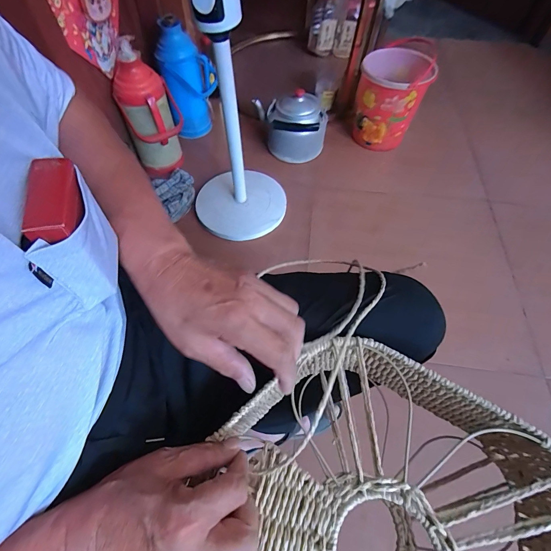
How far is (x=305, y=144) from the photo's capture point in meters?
1.107

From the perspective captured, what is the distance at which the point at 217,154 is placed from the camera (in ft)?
4.157

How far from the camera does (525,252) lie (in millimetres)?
1187

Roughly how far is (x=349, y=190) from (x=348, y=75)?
52.2cm

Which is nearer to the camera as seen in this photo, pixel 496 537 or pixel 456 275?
pixel 496 537

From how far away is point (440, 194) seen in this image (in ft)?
3.643

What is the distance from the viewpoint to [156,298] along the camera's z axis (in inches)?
10.25

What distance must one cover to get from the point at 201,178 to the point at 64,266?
119.3 cm

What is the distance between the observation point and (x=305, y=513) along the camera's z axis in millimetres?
271

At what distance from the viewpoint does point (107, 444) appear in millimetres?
260

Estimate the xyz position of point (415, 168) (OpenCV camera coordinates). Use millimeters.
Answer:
(500, -387, 1162)

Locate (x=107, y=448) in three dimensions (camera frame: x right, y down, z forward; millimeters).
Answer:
(-142, 146, 259)

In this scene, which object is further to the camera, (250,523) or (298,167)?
(298,167)

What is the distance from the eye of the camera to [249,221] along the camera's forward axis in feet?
3.384

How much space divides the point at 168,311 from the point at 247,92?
5.689 feet

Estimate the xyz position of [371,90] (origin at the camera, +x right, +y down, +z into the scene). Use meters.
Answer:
(0.321, -0.624, 1.078)

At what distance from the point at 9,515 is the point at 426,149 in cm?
134.3

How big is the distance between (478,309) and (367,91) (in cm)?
78.5

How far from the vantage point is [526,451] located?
326mm

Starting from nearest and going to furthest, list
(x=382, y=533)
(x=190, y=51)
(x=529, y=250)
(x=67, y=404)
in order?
(x=67, y=404) → (x=382, y=533) → (x=190, y=51) → (x=529, y=250)

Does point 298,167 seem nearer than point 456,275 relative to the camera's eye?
No

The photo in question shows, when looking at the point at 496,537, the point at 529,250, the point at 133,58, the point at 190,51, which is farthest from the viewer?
the point at 529,250
